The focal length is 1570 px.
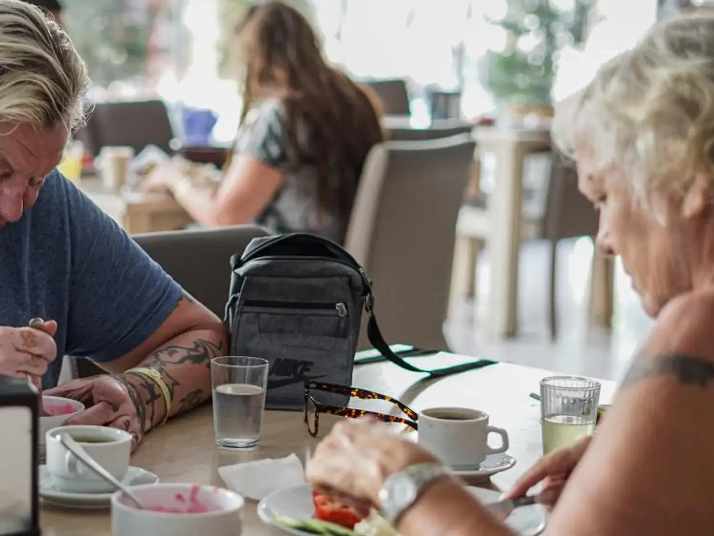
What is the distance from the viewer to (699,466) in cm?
112

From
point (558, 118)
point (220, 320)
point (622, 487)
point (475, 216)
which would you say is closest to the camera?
point (622, 487)

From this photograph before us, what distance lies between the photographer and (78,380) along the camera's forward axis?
1.80m

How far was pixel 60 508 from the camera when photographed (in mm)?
1432

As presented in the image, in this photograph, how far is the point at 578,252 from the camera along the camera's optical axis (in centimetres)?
825

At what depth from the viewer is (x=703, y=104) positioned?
4.08 ft

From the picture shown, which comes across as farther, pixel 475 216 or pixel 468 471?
pixel 475 216

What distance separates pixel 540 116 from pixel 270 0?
7.75 feet

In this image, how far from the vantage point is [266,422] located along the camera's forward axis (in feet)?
6.07

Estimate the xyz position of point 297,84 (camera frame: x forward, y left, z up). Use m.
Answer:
(3.79, 0.14, 0.44)

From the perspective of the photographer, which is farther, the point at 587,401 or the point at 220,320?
the point at 220,320

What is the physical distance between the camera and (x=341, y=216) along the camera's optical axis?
3843 mm

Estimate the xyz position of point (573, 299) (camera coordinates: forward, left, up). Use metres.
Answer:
(6.81, -0.92, -0.14)

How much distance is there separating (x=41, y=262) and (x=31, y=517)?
2.42ft

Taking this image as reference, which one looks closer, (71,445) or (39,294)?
(71,445)

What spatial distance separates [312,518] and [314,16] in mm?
6077

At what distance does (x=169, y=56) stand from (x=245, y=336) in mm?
5130

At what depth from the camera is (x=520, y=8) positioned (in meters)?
7.90

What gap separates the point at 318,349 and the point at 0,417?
2.36ft

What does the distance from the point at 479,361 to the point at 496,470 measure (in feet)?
1.85

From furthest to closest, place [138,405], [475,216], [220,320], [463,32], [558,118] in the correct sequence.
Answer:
[463,32], [475,216], [220,320], [138,405], [558,118]

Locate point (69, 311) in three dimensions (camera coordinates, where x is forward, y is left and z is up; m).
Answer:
(2.05, 0.38, -0.06)

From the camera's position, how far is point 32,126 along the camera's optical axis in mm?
1748
